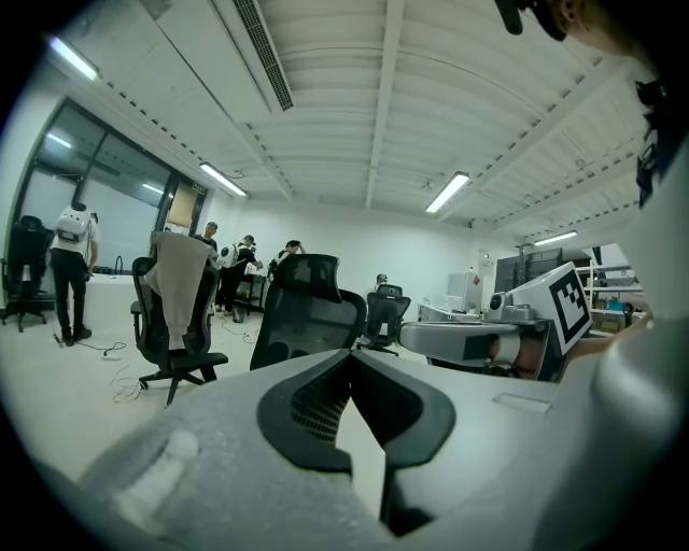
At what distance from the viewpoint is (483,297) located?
9.748ft

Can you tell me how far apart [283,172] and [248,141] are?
42.79 inches

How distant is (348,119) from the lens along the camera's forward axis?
1.534 metres

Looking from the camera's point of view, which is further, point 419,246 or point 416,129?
point 419,246

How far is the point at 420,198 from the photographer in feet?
9.893

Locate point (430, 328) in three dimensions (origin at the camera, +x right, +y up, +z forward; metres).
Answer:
(0.071, -0.050, 0.124)

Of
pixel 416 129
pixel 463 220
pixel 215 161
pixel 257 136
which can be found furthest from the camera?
pixel 463 220

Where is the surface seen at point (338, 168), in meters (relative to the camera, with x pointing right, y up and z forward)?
(-0.133, 1.763, 2.558)

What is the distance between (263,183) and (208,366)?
380.1 cm

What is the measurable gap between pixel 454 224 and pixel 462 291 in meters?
1.633

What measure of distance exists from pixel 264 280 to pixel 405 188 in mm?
3541

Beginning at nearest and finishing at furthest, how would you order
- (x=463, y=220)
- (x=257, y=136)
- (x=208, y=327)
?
(x=208, y=327), (x=257, y=136), (x=463, y=220)

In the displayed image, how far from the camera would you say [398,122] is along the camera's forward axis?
144.1 centimetres

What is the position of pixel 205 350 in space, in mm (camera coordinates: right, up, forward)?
(-953, -546, 827)

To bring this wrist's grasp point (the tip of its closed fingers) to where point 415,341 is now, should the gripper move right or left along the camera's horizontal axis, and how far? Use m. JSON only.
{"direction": "right", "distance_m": 0.051}

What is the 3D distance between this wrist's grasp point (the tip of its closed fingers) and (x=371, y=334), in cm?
201.7

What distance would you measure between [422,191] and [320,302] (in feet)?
10.107

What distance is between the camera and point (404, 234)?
11.074 feet

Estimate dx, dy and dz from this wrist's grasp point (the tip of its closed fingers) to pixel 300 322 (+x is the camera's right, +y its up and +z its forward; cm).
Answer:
(-19.4, -16.3, 52.6)

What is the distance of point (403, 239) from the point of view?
336.4 centimetres

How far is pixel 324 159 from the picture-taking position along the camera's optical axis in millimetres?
2361

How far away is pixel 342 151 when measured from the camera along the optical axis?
6.913 feet

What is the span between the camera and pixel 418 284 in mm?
3272

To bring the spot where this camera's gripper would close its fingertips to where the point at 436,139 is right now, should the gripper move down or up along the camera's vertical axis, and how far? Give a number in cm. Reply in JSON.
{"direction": "up", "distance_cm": 167.8}

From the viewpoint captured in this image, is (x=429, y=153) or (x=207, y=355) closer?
(x=207, y=355)

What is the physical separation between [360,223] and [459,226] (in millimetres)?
2372
